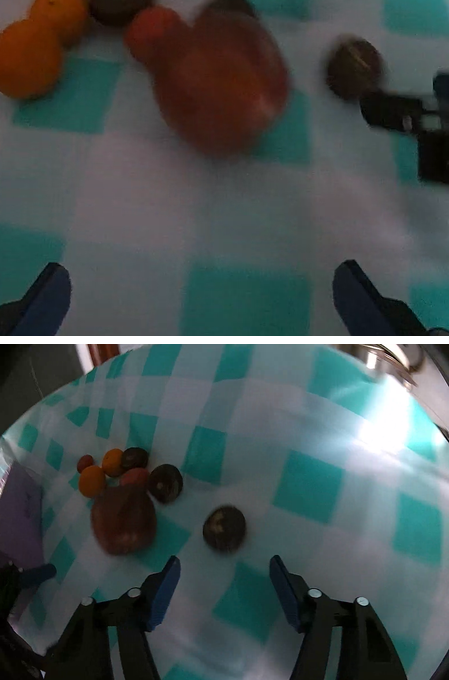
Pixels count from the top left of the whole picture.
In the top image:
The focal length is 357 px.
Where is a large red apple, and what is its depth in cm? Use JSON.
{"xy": [221, 79], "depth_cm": 13.3}
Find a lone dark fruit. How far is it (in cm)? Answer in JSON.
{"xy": [353, 67], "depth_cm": 18.6}
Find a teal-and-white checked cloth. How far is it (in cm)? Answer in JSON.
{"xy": [147, 207], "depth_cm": 14.8}
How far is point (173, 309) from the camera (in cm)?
12.8
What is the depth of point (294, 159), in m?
0.166
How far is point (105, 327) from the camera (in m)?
0.122
